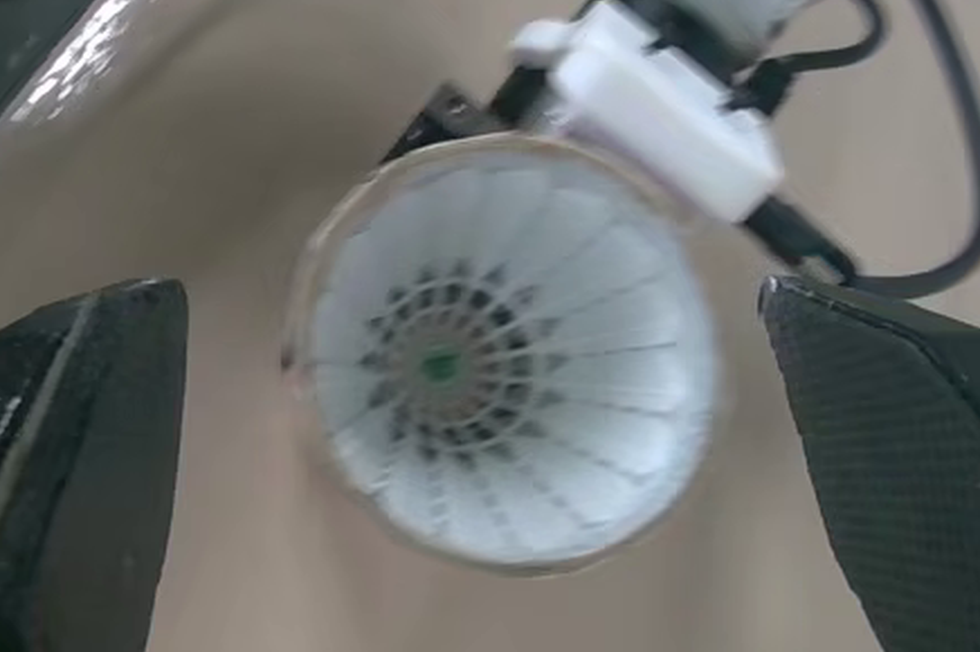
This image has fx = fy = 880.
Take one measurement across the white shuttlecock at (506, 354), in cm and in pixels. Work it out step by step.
Real size ≈ 8.5 cm
Edges: (416, 154), (597, 556)
Size in the image = √((597 − 416)² + (556 − 154)²) = 441 px
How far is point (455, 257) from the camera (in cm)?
19.9
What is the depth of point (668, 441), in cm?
17.7
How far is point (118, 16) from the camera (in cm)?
31.0
